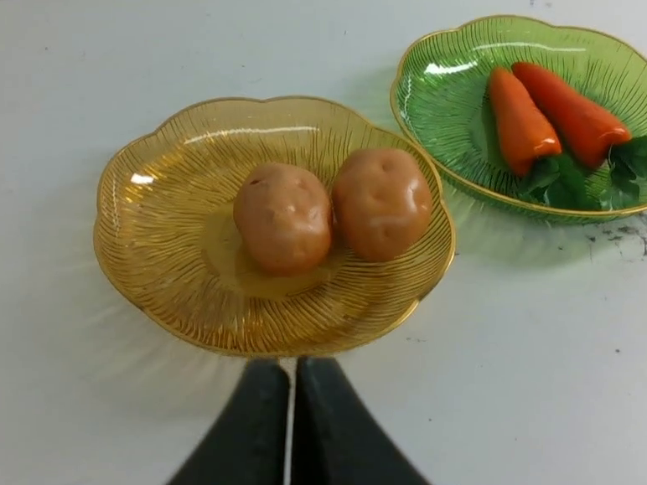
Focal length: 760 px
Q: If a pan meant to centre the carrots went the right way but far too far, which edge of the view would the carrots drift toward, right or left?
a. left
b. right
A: a. left
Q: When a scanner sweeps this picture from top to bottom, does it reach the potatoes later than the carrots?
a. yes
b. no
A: a. yes
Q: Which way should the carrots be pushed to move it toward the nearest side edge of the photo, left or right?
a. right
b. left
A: a. right
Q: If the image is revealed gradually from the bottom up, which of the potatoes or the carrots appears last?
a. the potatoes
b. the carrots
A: b. the carrots
